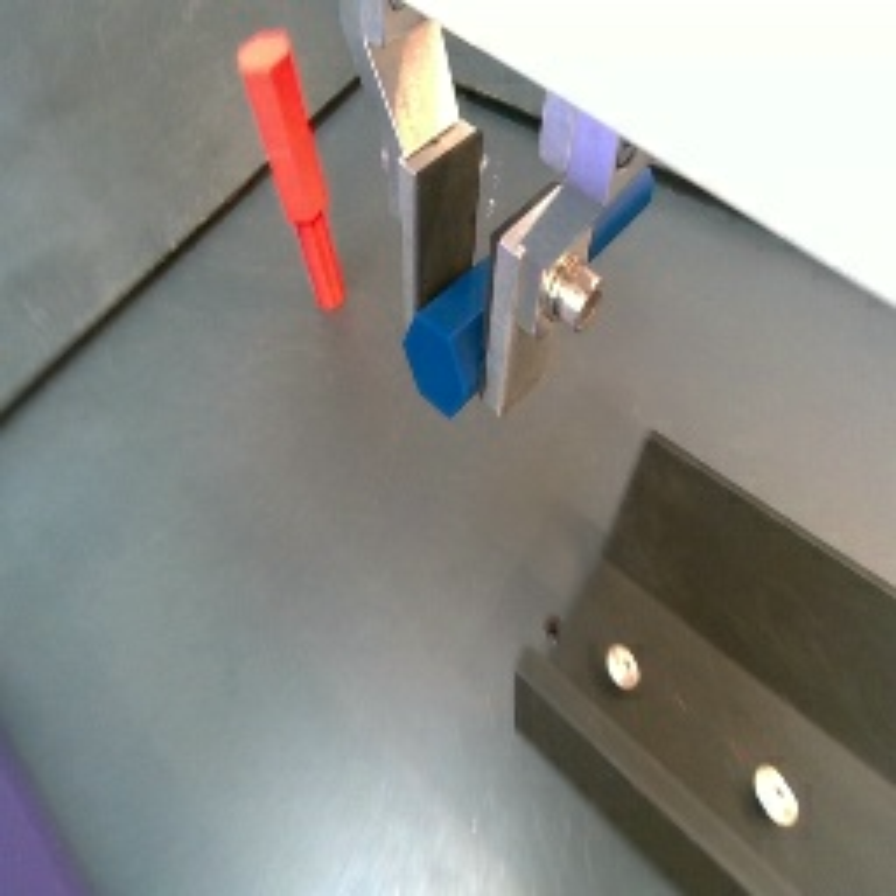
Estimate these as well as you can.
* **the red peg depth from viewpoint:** 21.1 cm
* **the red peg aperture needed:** 2.0 cm
